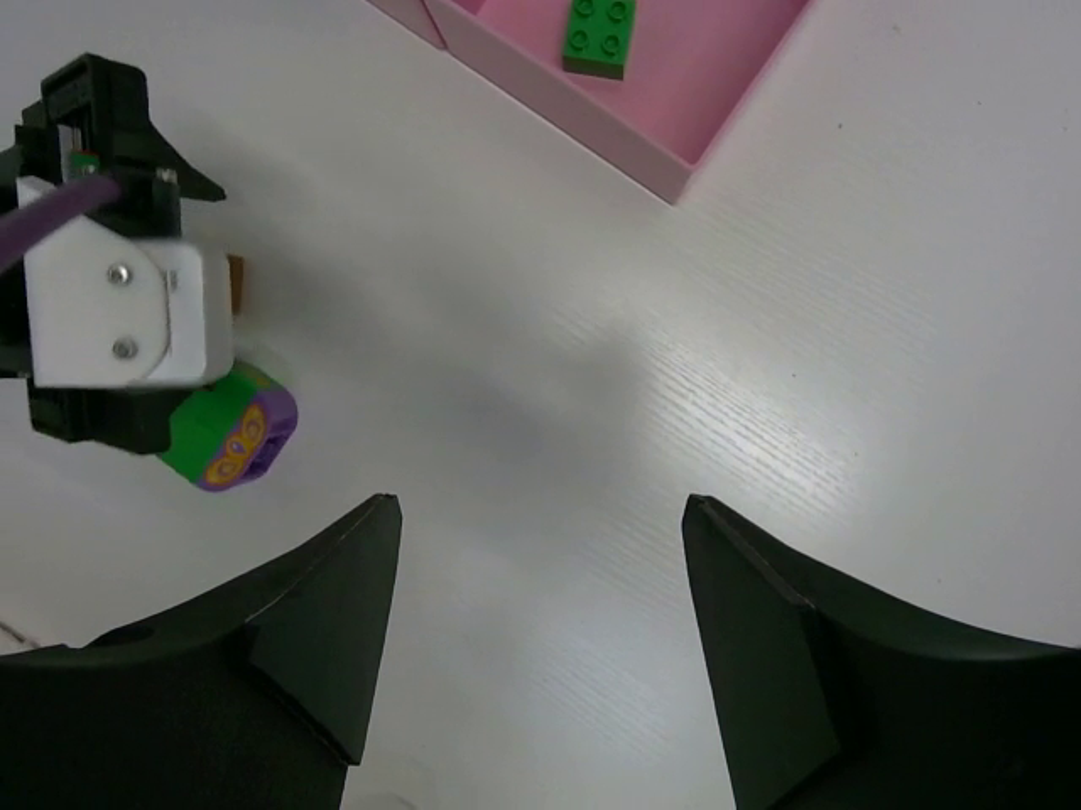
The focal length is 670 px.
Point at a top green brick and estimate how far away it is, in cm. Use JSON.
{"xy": [602, 24], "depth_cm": 32.4}
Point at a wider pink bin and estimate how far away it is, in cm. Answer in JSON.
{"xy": [666, 125], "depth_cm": 34.2}
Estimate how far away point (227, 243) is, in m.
0.369
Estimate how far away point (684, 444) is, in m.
0.359
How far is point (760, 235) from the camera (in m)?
0.346
